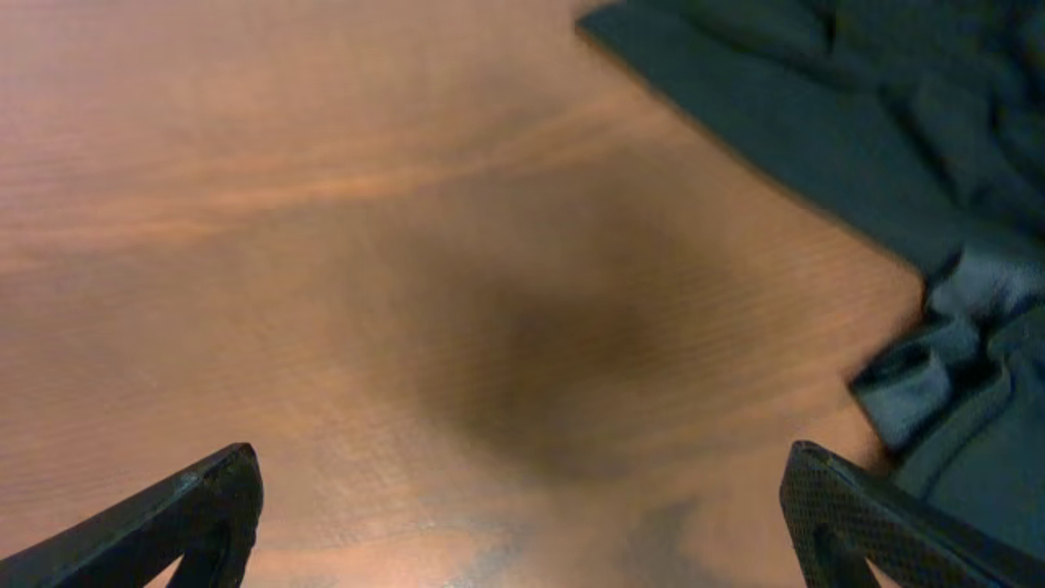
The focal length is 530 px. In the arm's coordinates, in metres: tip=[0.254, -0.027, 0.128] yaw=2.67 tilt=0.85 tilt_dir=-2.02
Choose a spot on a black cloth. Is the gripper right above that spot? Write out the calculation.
Black cloth: pixel (872, 95)
Where the gripper would land: (528, 511)
Error right in the image ≈ 0.195 m
Error up in the image ≈ 0.215 m
Image right, in the arm's axes = (cos(yaw), sin(yaw)) = (cos(2.67), sin(2.67)) = (-0.891, 0.454)
Image up, in the arm's axes = (-sin(yaw), cos(yaw)) = (-0.454, -0.891)
Move = error right · image right + error up · image up = 0.195 · (-0.891, 0.454) + 0.215 · (-0.454, -0.891) = (-0.271, -0.103) m
New position = tip + move = (0.254, -0.027) + (-0.271, -0.103) = (-0.017, -0.130) m
Distance to move = √((-0.271)² + (-0.103)²) = 0.290 m
Lined up (within 0.02 m)? 0.290 ≥ 0.02, so no
